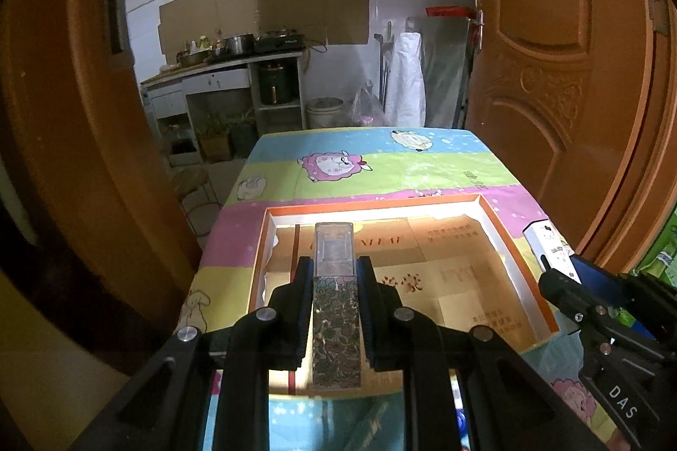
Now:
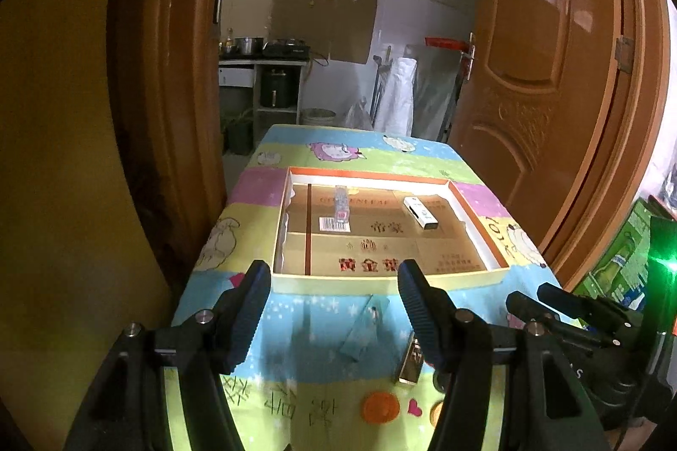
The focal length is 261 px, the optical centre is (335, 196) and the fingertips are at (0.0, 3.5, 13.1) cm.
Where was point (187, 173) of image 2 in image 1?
[124, 246]
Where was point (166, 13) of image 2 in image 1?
[21, 86]
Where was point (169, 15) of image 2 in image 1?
[25, 88]
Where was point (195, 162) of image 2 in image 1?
[134, 229]
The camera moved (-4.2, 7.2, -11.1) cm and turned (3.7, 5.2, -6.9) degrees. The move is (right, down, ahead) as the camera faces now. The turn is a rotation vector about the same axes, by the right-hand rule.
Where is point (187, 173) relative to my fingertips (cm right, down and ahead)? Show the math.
Same point in image 1: (124, 246)
Lens distortion: too large to triangulate
Depth ≈ 26.9 cm
Right of the camera ≈ -17.3 cm
Down from the camera ≈ -2.8 cm
Offset = (right, down, depth) − fingertips = (-17.3, -2.8, 26.9) − (0.0, 3.5, 13.1) = (-17.3, -6.3, 13.8) cm
If I closed now, would that point be between the fingertips? no
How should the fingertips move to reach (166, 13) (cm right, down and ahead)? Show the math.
Same point in image 1: (21, 86)
Lens distortion: too large to triangulate
Depth ≈ 15.3 cm
Right of the camera ≈ -15.3 cm
Down from the camera ≈ -16.5 cm
Offset = (right, down, depth) − fingertips = (-15.3, -16.5, 15.3) − (0.0, 3.5, 13.1) = (-15.3, -20.0, 2.2) cm
If I closed now, would that point be between the fingertips? no
